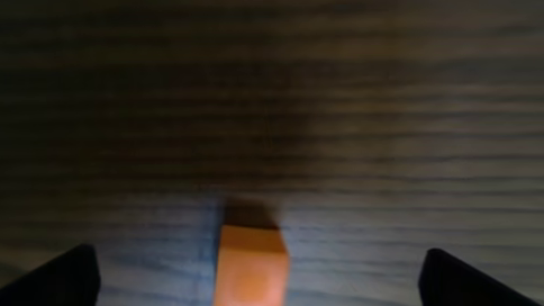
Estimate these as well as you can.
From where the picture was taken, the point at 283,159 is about 6 in away.
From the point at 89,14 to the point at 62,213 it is 3 in.
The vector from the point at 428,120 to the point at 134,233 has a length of 5 in.
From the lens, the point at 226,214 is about 6 in away.
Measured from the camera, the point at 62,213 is 6 in away.
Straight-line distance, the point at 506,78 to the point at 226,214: 5 in.
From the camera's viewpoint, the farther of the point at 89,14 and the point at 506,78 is the point at 506,78.
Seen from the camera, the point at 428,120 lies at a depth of 6 in.
